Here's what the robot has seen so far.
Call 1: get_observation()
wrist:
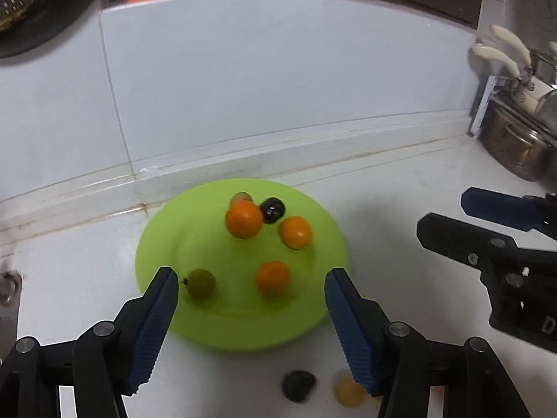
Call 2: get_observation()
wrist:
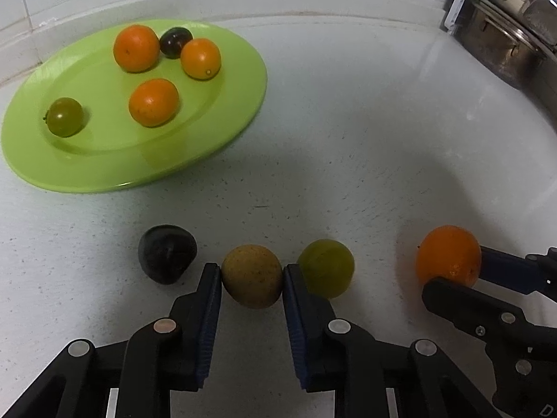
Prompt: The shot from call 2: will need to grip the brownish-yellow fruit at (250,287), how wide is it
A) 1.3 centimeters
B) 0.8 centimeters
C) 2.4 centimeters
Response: C) 2.4 centimeters

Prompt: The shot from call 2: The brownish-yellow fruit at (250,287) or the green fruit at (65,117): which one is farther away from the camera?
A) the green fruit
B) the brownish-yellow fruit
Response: A) the green fruit

